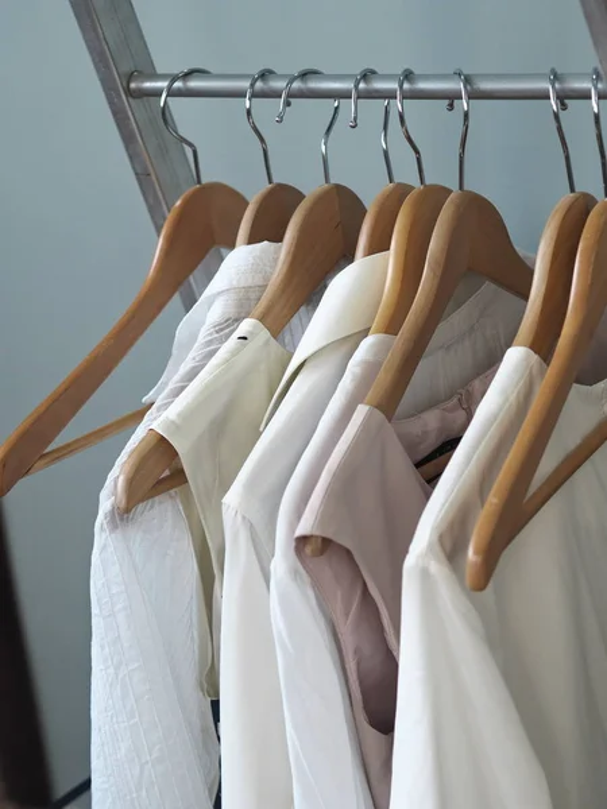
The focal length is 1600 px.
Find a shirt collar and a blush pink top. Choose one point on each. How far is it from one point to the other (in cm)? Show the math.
Shirt collar: at (339, 314), depth ≈ 109.8 cm
Blush pink top: at (374, 550), depth ≈ 101.0 cm
Difference across the image ≈ 15.5 cm
Depth difference = 109.8 - 101.0 = 8.8 cm
Straight-line distance = √(difference across the image² + depth difference²) = √(15.5² + 8.8²) = 17.8 cm
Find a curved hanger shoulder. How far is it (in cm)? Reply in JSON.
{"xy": [274, 309], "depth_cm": 115.8}
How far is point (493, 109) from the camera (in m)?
1.431
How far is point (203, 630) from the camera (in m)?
1.192
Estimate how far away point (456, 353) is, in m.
1.183
